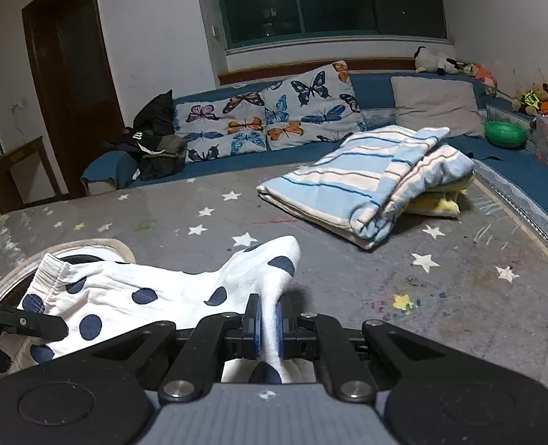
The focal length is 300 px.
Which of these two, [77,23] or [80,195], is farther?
[80,195]

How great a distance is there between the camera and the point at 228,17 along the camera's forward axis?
2.209 metres

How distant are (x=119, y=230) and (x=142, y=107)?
1.975 meters

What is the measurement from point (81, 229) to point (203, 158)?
1.291 metres

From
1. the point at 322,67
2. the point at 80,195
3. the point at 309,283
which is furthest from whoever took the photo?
the point at 80,195

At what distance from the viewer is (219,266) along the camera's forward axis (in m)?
0.304

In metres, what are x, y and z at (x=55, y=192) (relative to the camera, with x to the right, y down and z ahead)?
(-2.155, -0.312, 2.401)

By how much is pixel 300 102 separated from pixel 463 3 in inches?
71.47

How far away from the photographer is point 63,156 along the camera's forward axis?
2.256 metres

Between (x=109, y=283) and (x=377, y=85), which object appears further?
(x=377, y=85)

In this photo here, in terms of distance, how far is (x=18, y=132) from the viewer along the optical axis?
2.063 m

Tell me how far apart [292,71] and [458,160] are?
6.748 ft

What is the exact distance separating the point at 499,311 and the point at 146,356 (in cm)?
25.5

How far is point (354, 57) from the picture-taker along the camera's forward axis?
2125 mm

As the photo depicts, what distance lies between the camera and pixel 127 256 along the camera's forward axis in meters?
0.348

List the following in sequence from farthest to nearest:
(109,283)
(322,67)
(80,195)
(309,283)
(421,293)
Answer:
1. (80,195)
2. (322,67)
3. (309,283)
4. (421,293)
5. (109,283)

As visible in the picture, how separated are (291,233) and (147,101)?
211.4 centimetres

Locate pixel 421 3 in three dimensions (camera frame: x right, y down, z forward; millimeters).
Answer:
(1374, -2020, 1983)

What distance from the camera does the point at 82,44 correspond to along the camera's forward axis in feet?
6.222

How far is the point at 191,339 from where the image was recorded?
0.078 meters

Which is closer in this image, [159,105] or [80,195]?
[159,105]

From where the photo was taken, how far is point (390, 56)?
2.092 metres

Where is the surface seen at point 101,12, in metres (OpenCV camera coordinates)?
(-1.277, -1.592, 1.577)
